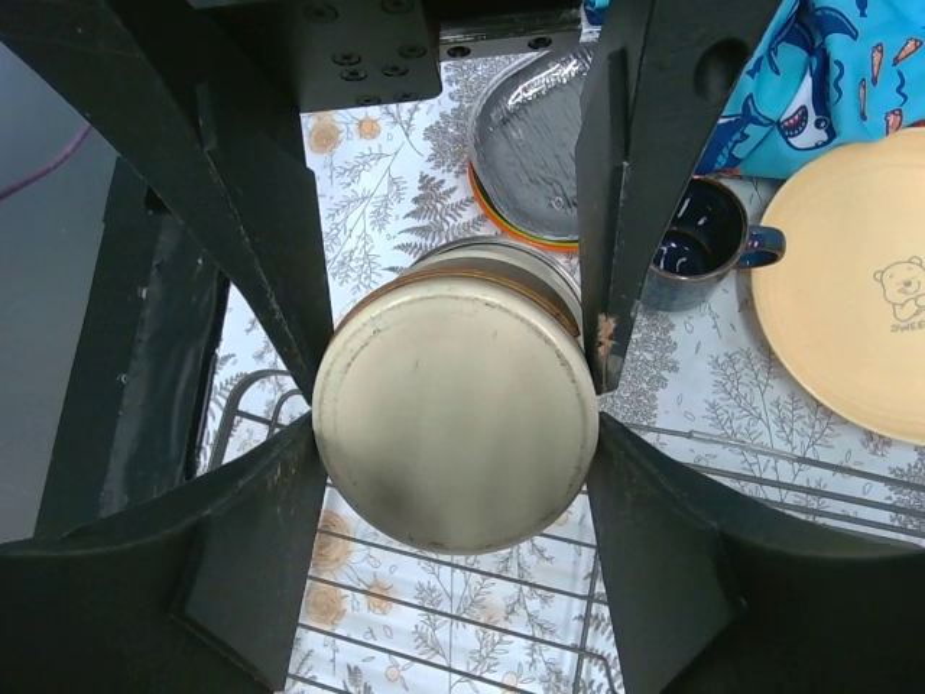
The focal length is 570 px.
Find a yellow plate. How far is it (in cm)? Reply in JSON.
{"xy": [840, 307], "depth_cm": 35.9}
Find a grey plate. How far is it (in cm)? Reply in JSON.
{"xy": [525, 126], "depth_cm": 40.6}
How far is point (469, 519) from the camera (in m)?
0.128
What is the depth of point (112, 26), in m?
0.078
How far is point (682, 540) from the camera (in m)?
0.085
